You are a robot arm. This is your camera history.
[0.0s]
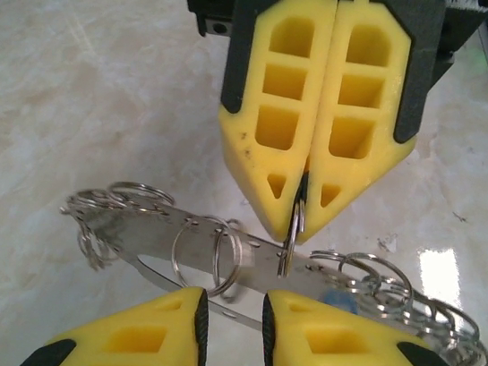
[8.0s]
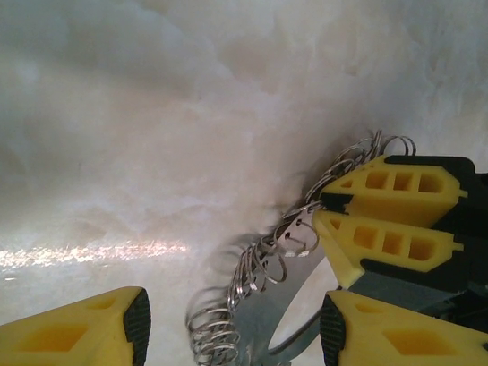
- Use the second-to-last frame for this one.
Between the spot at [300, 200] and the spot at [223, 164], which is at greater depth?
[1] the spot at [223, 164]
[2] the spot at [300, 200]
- 1
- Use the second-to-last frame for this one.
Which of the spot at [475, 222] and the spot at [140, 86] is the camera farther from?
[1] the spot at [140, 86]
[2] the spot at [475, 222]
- 1
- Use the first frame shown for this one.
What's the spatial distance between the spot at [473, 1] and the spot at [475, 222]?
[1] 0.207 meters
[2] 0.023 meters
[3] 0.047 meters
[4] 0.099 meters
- 1
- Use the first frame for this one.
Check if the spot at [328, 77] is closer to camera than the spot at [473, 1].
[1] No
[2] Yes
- 2
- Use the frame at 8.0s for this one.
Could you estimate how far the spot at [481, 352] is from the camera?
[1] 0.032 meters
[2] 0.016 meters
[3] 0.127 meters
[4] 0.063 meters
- 4
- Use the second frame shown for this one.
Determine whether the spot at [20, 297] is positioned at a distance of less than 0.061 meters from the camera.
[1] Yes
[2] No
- 2
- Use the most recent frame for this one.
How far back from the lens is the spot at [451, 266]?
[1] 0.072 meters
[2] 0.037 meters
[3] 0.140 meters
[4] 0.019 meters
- 3
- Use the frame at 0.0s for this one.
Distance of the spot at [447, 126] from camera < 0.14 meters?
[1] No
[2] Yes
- 1
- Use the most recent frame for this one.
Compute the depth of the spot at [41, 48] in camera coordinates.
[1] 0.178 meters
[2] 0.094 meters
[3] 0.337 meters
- 2
